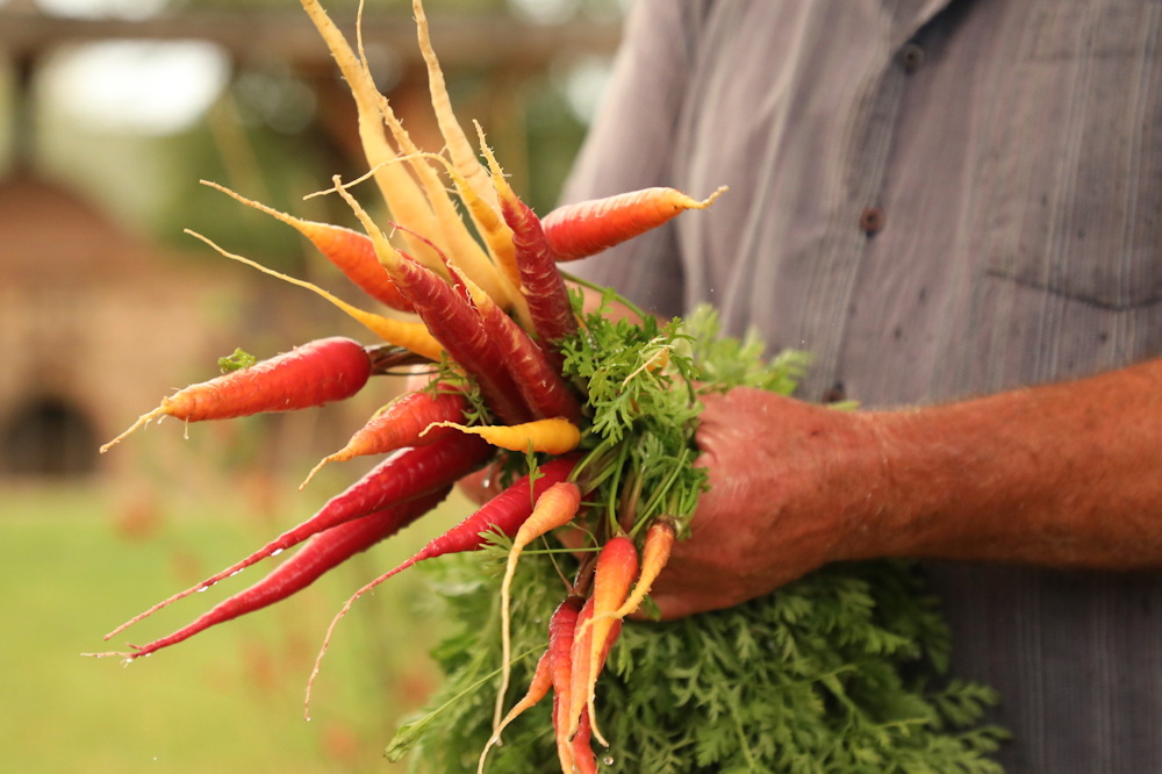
width (the orange carrot at (271, 385)): 2.1 cm
max dimension of the red carrot at (363, 501): 18.1 cm
